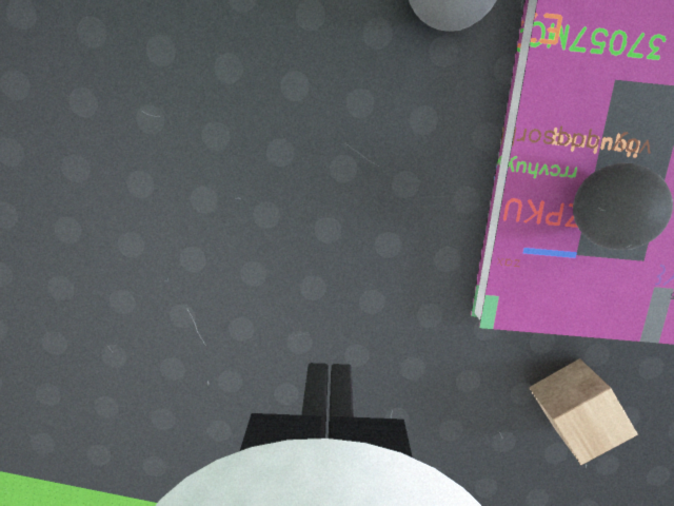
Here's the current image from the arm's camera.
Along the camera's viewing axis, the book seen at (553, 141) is 9 inches out.
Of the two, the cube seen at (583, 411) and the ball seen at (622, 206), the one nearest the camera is the ball.
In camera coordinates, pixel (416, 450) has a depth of 11 inches.
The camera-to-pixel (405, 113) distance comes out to 9 inches.
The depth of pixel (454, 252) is 10 inches.
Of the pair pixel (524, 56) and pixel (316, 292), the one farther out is pixel (316, 292).
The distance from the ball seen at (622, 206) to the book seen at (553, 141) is 2 inches.
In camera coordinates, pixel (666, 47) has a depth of 9 inches.
